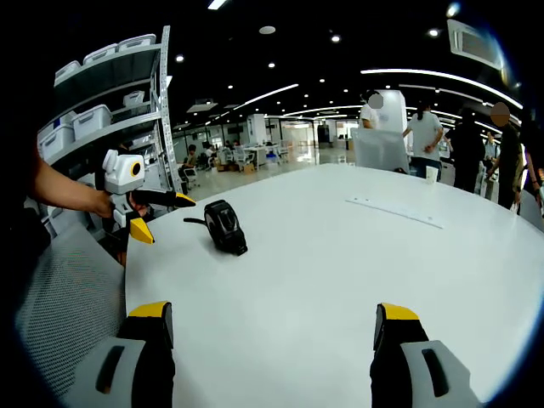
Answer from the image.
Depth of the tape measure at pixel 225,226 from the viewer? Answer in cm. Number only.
30.4

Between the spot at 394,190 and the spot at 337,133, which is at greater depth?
spot at 337,133

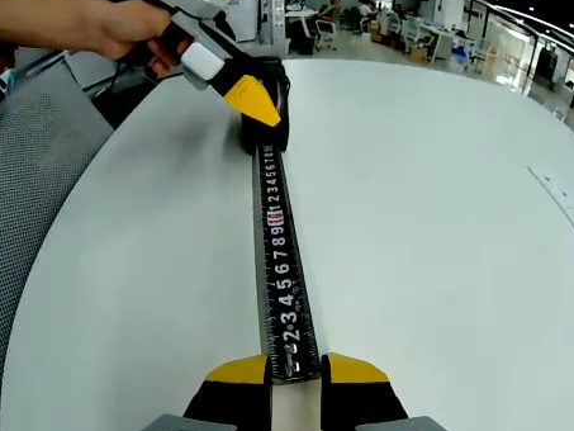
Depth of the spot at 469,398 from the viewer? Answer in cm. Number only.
9.7

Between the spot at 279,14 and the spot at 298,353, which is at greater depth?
spot at 279,14

